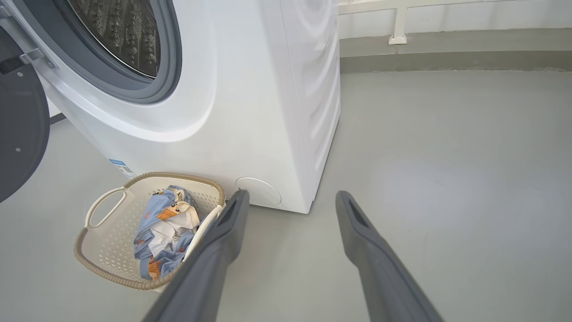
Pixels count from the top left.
Q1. How far into the scene is the surface at column 289, row 41, counting from the camera?
a) 2.69 m
b) 0.60 m
c) 0.29 m
d) 1.27 m
A1. c

Q2. Q: distance between the surface at column 286, row 130 and the surface at column 166, row 226?
a) 0.19 m
b) 0.57 m
c) 0.97 m
d) 0.33 m
A2. d

Q3. What's the z-distance of the surface at column 166, row 226 from the camera?
a) 0.09 m
b) 0.45 m
c) 0.20 m
d) 0.99 m
A3. b

Q4. which of the surface at column 500, row 295 and the surface at column 367, row 187 does the camera see from farther away
a) the surface at column 367, row 187
b) the surface at column 500, row 295
A4. a

Q5. Please tell me whether the surface at column 286, row 130 or the surface at column 232, row 63 is farther from the camera.
a) the surface at column 286, row 130
b) the surface at column 232, row 63
A5. a

Q6. the camera and the surface at column 384, row 150 more than 1.1 m apart?
a) No
b) Yes
A6. a

